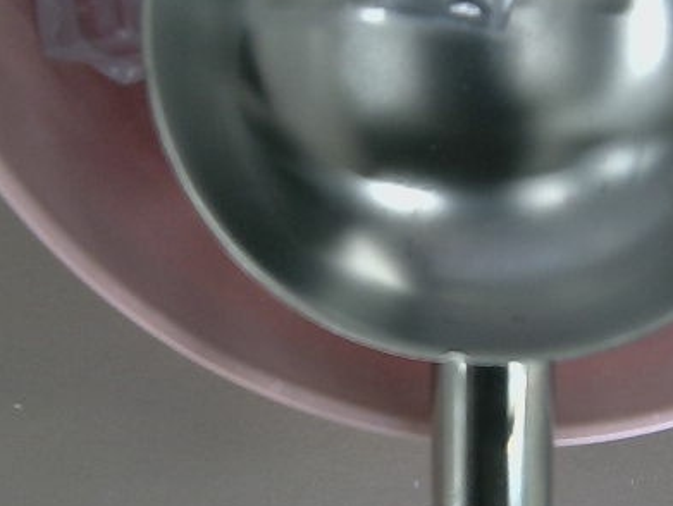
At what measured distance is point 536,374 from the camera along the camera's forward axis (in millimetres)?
111

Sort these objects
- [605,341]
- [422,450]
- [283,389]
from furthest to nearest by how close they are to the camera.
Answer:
[422,450] → [283,389] → [605,341]

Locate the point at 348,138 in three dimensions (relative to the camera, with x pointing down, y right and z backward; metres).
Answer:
(-0.018, 0.002, -0.123)

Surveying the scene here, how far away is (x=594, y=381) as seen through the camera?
0.16m

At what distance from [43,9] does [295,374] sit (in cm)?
8.2

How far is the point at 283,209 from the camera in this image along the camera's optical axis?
123 mm

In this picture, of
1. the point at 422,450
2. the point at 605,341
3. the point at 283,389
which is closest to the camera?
the point at 605,341

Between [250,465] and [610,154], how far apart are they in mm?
145

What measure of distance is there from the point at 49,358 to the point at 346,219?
0.435 ft

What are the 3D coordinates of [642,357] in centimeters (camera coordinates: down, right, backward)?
(2.2, 6.4, -16.1)

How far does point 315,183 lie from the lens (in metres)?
0.12

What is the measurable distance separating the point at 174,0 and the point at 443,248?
0.06 m

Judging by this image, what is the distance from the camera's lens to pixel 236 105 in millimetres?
126

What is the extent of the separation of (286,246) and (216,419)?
4.55 inches

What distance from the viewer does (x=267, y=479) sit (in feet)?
0.74

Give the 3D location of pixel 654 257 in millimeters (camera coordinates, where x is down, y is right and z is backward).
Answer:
(1, 48, -116)

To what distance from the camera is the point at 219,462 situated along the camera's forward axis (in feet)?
0.74

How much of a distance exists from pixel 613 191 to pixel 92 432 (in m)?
0.16

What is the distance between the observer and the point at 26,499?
228mm

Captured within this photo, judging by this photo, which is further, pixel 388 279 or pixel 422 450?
pixel 422 450

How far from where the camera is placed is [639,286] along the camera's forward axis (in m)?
0.11

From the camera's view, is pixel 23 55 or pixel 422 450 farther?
pixel 422 450

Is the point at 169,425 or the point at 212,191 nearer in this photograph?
the point at 212,191
